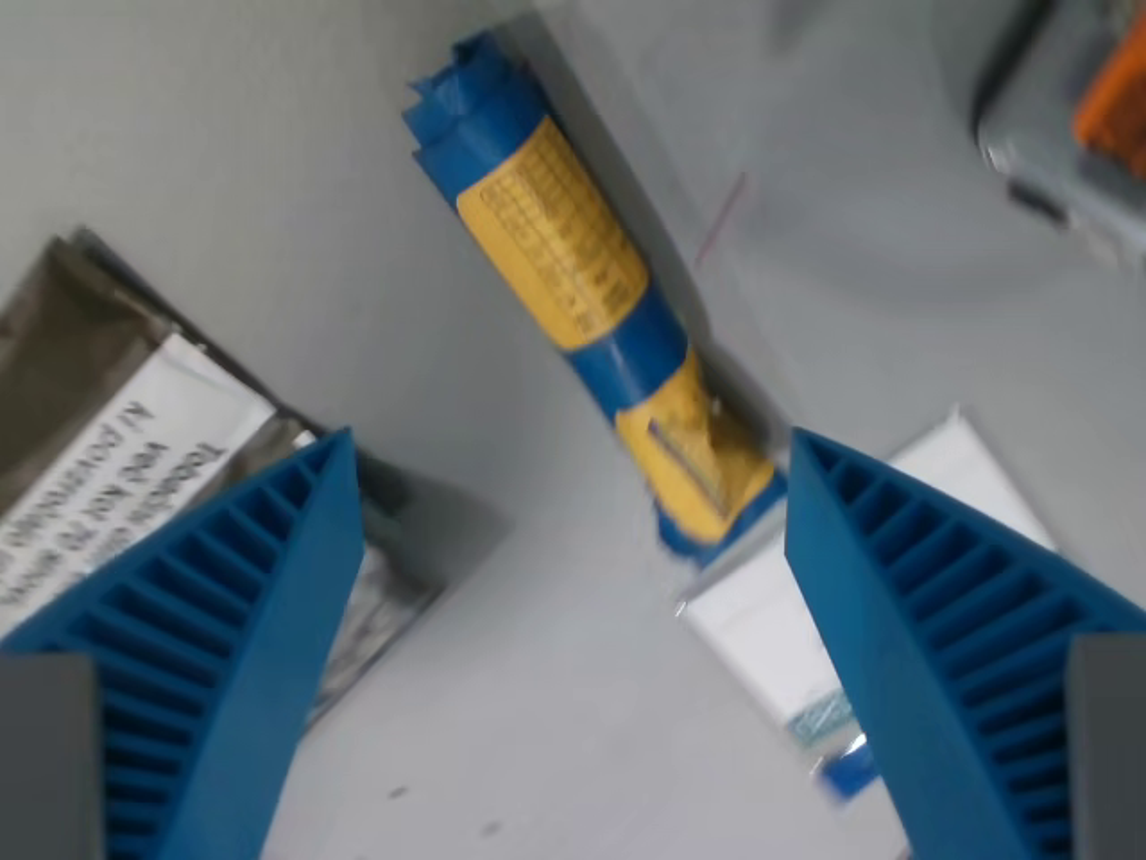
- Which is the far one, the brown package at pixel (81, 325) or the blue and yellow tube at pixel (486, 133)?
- The brown package.
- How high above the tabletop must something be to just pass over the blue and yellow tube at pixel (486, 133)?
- 3.3cm.
